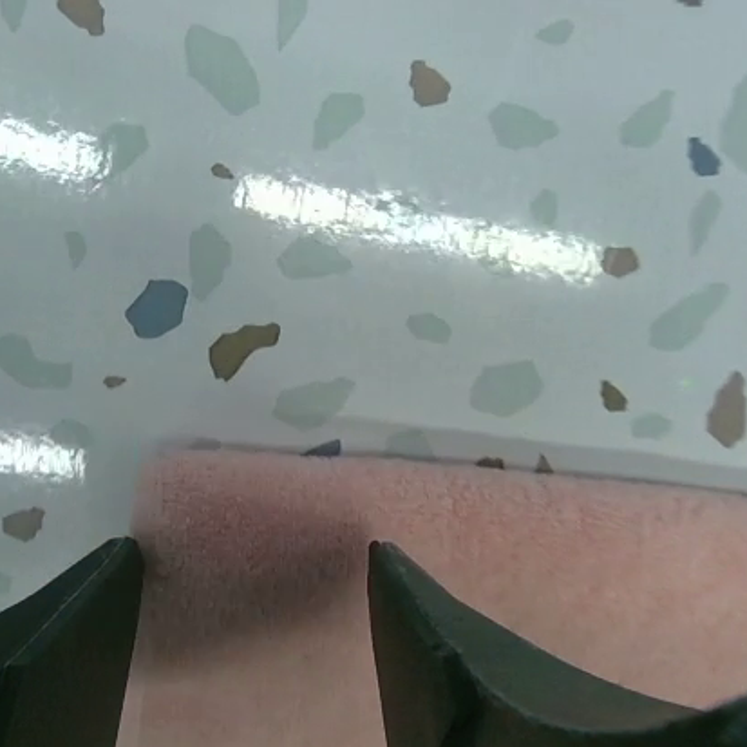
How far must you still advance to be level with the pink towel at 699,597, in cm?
Approx. 1.3 cm.
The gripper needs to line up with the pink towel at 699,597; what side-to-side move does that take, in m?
Best guess: 0.120 m right.
